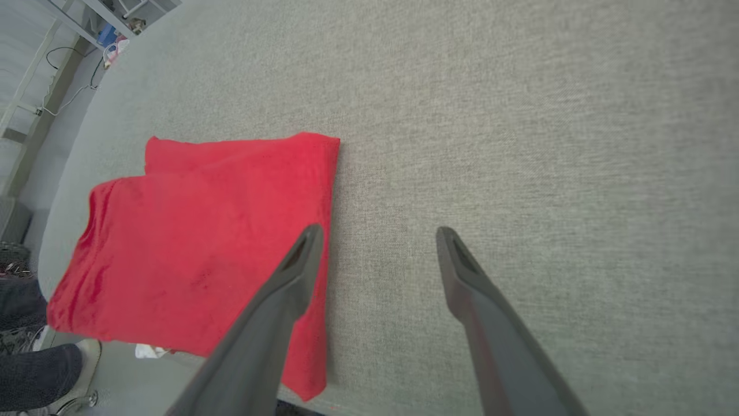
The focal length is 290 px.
The point at (570, 64) lies at roughly 5.3 in from the camera.
Measured in 3D, the distance from the point at (588, 164) to the point at (570, 64) is 2.0 in.
A straight line from the point at (373, 67) to the point at (588, 278) would be 6.5 in long.
The distance between the lens and the point at (373, 67) is 7.3 in.
The photo places the point at (227, 352) at a depth of 2.4 in.
The range from the camera to the point at (582, 308) is 4.6 in.
Measured point to point, the point at (391, 184) and the point at (227, 352) are 4.7 in apart.
